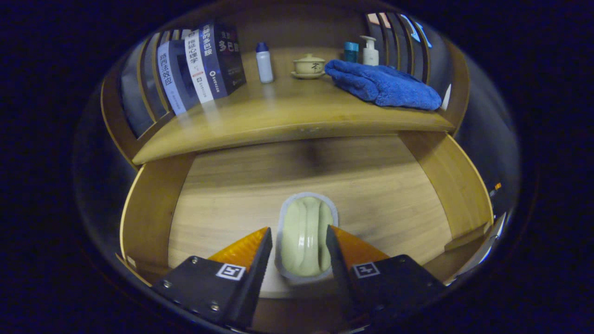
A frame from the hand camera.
- Let me check the distance from the lidded cup at (309, 66) to the countertop at (278, 116). Reply in plain English.
- It's about 223 mm.
- Tell which is farther away: the countertop at (278, 116) or the open drawer at (394, 185). Reply in plain English.
- The open drawer is the more distant one.
- which one is more distant the small white bottle at (264, 62) or the blue towel at (385, 86)
Reply in plain English.
- I think the small white bottle.
- Estimate depth: the lidded cup at (309, 66). Reply in plain English.
- Roughly 253 mm from the viewpoint.
- Would the point at (337, 174) be more than 100 mm from the camera in this shot?
- yep
- Where along the depth axis is the point at (364, 170), counting from the camera? Reply in plain English.
- Estimated at 248 mm.
- how far away is the point at (362, 221) from the camera in this shot
Reply in plain English.
- The depth is 183 mm.
- From the camera's point of view, is the point at (255, 113) or the point at (238, 177) farther away? Reply in plain English.
- Probably the point at (238, 177).
